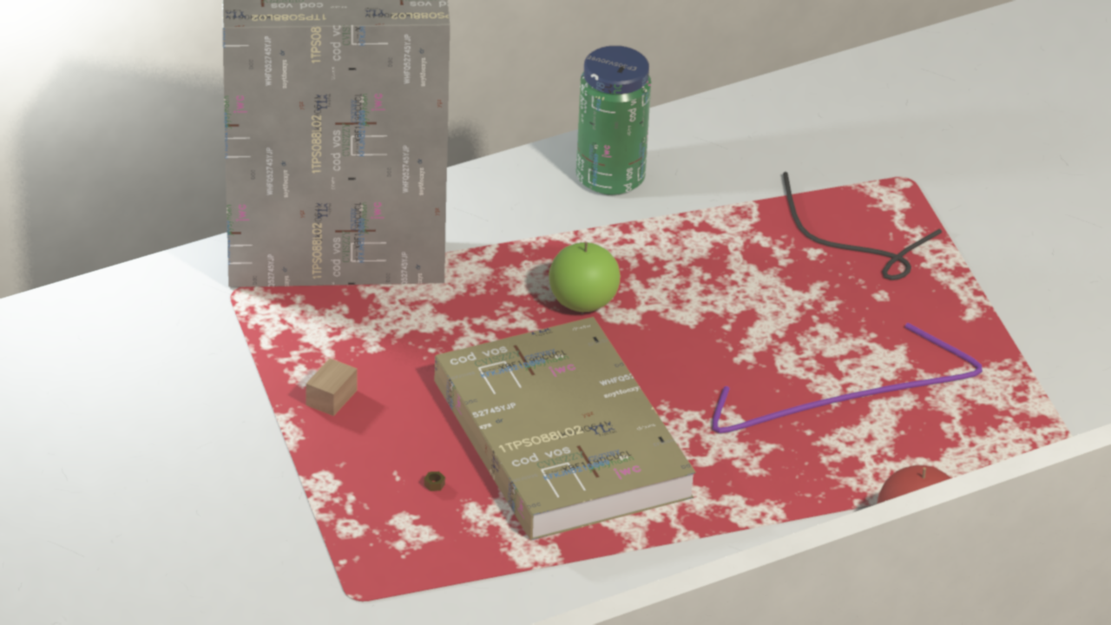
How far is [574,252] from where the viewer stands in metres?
3.604

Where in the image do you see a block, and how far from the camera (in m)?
(331,386), 3.500 m

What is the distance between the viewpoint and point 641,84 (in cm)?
369.4

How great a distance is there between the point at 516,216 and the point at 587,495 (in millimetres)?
423

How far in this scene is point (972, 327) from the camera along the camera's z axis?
3632 millimetres

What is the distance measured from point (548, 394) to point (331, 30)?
367 mm

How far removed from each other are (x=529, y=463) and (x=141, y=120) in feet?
2.047

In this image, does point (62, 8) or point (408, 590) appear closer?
point (408, 590)

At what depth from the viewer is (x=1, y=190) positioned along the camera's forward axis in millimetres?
3787

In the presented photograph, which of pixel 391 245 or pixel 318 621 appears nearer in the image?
pixel 318 621

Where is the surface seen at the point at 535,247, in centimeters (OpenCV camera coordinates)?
(-1.9, -5.9, 369.9)

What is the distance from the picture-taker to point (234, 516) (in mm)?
3407

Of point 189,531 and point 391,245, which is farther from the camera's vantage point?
point 391,245

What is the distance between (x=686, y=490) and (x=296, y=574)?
34.4 cm

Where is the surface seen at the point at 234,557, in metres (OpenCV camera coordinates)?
(-0.269, 0.205, 3.368)

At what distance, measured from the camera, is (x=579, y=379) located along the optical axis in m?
3.512

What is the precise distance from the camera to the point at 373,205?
11.782 ft

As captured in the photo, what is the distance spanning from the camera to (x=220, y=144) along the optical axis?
388.5cm
